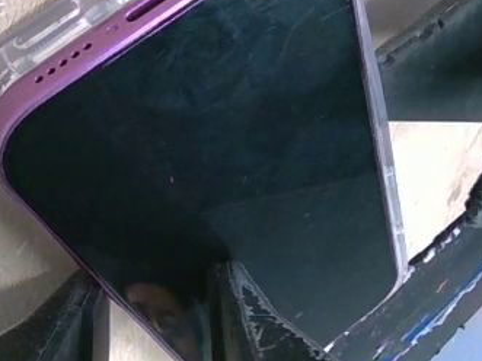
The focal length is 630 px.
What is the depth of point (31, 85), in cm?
10.1
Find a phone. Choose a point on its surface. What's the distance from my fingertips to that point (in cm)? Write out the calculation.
Where the fingertips would meet: pixel (162, 276), depth ≈ 14.8 cm
Phone: pixel (184, 131), depth ≈ 11.6 cm
Forward = object depth - fingertip depth = 11.6 - 14.8 = -3.2 cm
Right of the fingertips ≈ 0.6 cm
Down from the fingertips ≈ -3.2 cm
Distance = sqrt(forward^2 + right^2 + down^2) = sqrt((-3.2)^2 + 0.6^2 + (-3.2)^2) = 4.6 cm
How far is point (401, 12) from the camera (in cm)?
19.3
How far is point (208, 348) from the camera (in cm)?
15.9
